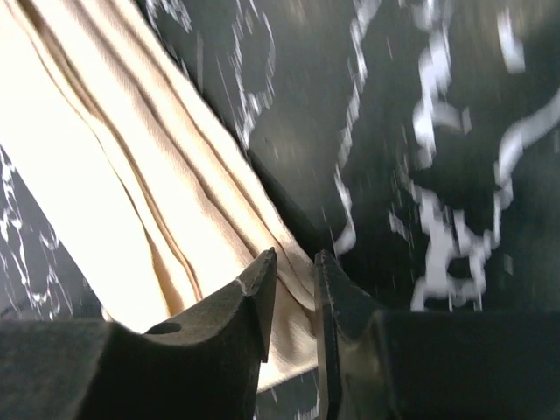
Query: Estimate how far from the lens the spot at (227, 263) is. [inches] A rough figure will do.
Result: 7 inches.
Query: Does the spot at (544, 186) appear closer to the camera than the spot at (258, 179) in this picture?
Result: Yes.
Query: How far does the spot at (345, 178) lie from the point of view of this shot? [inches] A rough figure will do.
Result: 5 inches.
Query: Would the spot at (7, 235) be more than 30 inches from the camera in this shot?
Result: No.
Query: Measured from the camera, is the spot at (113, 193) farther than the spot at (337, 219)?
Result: Yes.
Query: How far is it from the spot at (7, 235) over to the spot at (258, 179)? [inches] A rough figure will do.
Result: 12 inches.
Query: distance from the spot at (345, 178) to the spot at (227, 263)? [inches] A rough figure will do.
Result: 3 inches.
